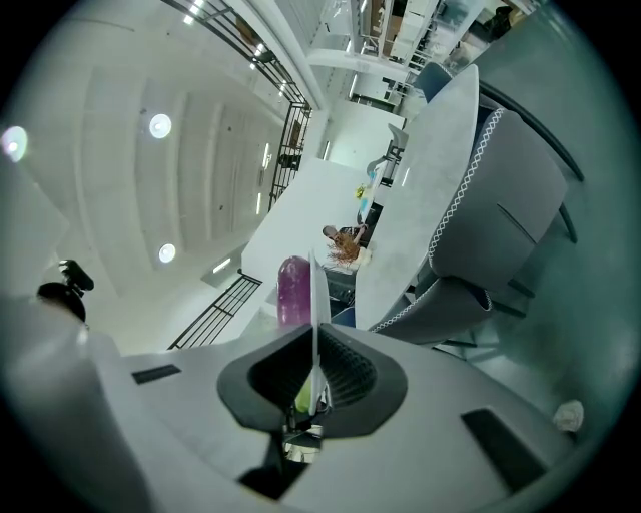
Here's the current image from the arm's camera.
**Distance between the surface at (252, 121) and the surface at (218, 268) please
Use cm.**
Close to 673.3 centimetres.

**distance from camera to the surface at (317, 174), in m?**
Somewhere near 3.334 metres.

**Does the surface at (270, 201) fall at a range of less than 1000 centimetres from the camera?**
yes

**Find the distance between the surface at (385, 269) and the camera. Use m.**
I'd say 0.639 metres.

